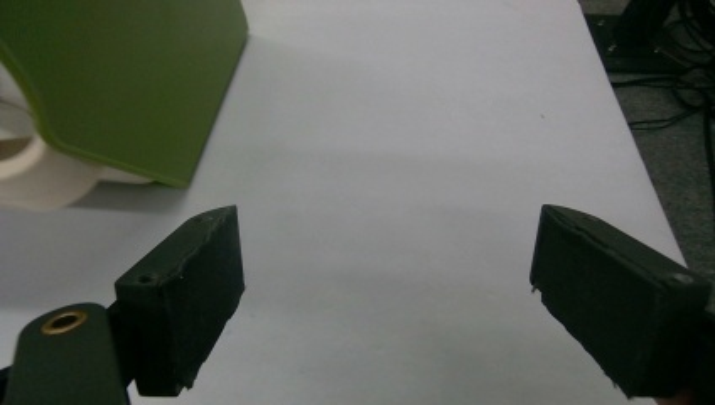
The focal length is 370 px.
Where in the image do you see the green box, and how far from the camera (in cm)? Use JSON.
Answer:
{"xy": [127, 76], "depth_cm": 12.5}

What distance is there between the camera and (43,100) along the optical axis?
9.5 cm

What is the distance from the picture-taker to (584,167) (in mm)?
166

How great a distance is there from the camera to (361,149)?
7.01 inches

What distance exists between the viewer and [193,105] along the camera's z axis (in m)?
0.168

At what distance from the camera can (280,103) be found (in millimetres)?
197

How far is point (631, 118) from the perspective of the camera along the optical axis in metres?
1.070

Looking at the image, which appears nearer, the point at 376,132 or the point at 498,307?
the point at 498,307

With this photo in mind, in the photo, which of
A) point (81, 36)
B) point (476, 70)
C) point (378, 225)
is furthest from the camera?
point (476, 70)

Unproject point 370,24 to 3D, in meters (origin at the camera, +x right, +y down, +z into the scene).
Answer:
(0.008, -0.112, 0.230)

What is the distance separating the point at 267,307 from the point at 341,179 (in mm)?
65

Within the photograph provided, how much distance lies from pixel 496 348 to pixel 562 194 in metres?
0.075

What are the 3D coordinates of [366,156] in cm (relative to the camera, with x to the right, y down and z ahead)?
(0.5, -2.2, 17.6)

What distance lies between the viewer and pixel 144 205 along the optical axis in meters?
0.167

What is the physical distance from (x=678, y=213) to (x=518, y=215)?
3.444 feet

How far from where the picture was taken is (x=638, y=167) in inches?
6.49

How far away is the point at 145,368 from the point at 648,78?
59.37 inches
